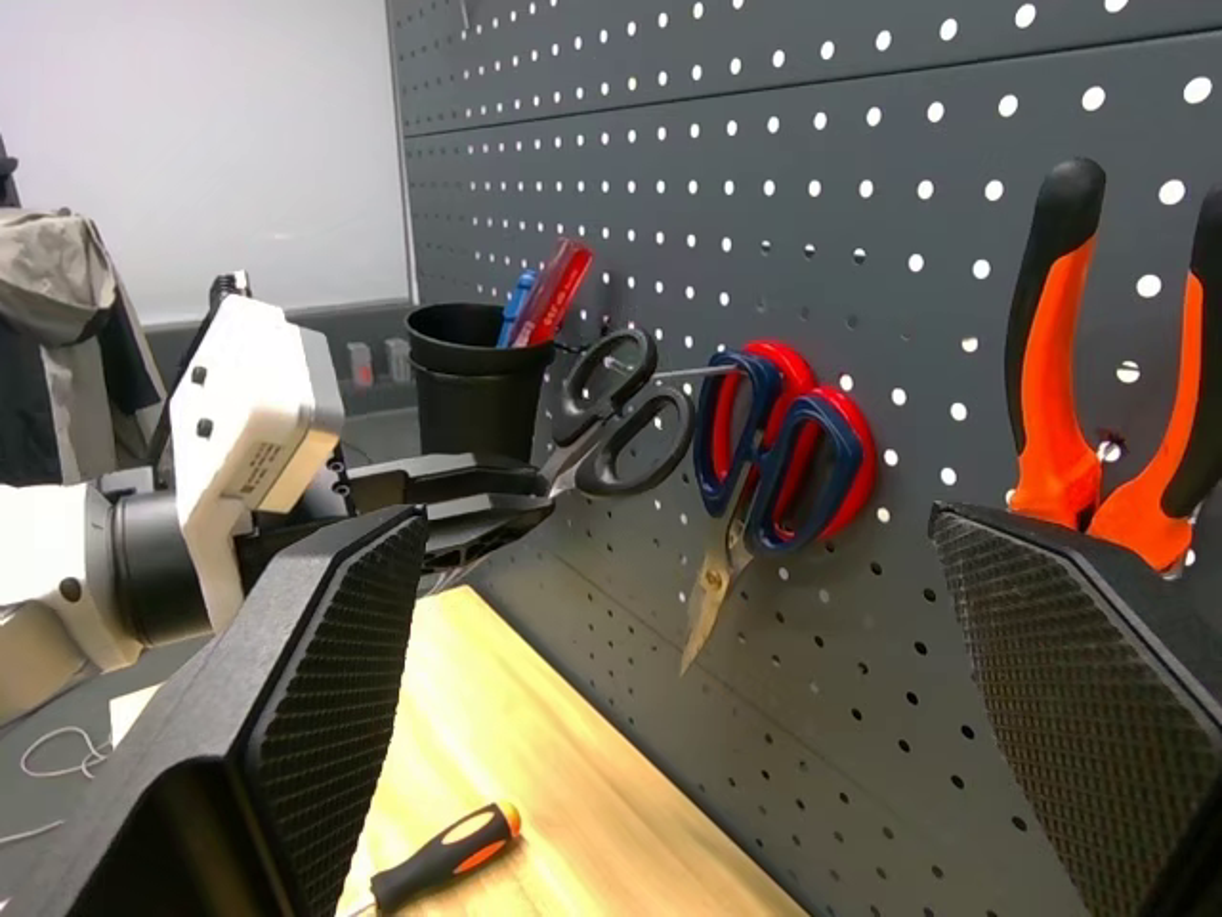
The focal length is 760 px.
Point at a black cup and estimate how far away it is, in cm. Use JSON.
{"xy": [478, 386], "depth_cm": 37.2}
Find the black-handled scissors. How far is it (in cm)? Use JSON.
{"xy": [592, 434], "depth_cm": 27.4}
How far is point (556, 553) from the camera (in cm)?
52.9
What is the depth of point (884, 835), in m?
0.318
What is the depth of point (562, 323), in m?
0.440
